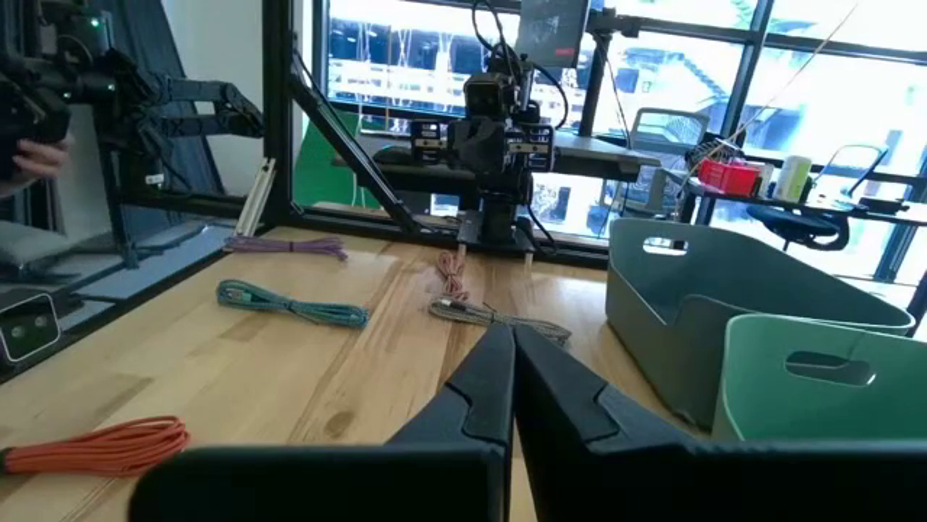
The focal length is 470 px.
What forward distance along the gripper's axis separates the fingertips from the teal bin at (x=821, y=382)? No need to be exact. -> 7 inches or so.
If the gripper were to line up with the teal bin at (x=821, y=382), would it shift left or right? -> Looks like right.
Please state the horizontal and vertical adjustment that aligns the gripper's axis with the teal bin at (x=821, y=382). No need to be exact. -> It's 10 inches to the right and 6 inches down.
